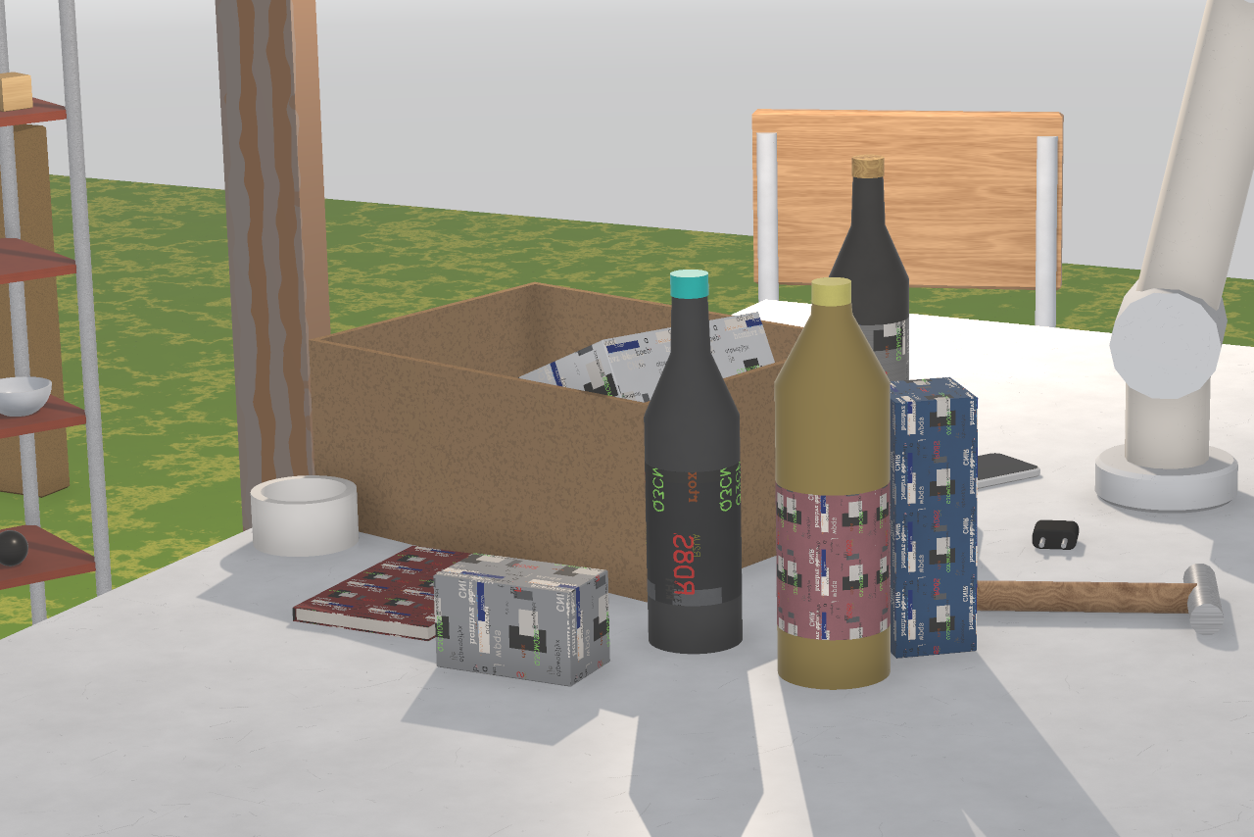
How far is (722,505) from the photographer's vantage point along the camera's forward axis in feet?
8.587

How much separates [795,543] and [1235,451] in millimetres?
805

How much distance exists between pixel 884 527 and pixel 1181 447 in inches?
21.98

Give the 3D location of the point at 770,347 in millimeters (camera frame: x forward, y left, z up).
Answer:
(3014, -130, 64)

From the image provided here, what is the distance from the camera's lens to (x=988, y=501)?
304.5 cm

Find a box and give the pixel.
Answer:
[522, 618]

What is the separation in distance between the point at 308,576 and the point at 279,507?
82mm

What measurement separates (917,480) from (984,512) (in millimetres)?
438

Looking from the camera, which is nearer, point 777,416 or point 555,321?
point 777,416

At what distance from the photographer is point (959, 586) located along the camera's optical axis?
2615mm

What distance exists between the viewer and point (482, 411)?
9.373 ft

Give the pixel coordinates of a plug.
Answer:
(1055, 534)

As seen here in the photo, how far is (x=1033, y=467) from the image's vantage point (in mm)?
3124

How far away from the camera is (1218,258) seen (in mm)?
2961

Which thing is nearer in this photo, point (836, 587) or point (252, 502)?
point (836, 587)

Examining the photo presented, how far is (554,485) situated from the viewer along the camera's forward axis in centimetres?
281.8

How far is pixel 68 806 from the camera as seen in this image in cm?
234.7

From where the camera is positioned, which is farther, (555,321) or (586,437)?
(555,321)

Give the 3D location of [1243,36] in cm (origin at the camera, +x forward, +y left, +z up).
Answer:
(289.7, -53.8, 33.3)
